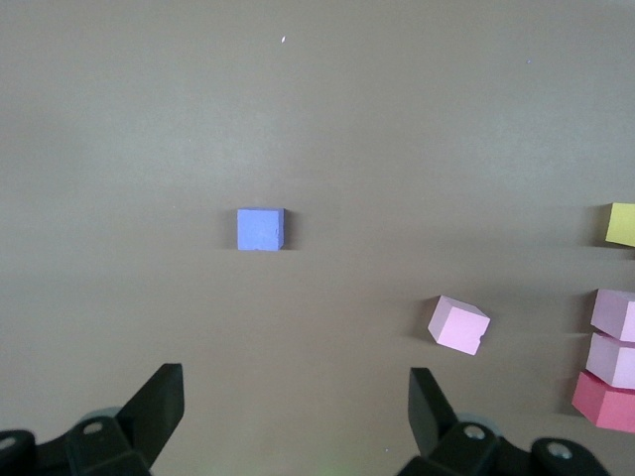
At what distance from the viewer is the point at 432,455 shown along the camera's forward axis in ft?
0.306

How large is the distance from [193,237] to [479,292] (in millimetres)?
467

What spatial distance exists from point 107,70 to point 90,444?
640 mm

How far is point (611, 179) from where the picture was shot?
58.2cm

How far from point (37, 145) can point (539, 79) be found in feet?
2.563

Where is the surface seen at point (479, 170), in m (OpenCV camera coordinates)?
(0.243, -0.111, 0.586)

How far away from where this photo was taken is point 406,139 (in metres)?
0.583

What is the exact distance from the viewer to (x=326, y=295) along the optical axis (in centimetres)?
62.4

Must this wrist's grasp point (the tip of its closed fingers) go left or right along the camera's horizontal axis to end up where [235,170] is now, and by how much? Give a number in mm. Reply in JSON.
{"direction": "left", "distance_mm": 122}

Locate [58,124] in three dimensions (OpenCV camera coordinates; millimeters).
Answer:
(-414, -186, 601)

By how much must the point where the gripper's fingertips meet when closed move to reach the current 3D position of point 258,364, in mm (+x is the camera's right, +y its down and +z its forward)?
(-94, 144, 482)

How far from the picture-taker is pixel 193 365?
65.1cm

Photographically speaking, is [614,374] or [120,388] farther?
[120,388]

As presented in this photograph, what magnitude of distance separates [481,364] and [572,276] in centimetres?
20.2

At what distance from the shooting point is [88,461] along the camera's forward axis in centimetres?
8.9

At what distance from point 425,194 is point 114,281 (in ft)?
1.717

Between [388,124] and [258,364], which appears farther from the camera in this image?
[258,364]

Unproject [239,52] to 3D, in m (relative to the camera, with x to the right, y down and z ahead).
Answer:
(-0.122, -0.286, 0.574)

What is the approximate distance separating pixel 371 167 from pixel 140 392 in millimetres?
512

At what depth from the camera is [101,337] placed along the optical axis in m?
0.650

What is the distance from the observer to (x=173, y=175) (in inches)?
23.81

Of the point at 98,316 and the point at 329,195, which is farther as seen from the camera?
the point at 98,316

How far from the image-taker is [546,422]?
2.108 ft

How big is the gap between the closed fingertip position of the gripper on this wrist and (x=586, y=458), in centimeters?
10.4

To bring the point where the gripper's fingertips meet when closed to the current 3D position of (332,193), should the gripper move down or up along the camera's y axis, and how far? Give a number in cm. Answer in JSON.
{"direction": "up", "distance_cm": 13.8}
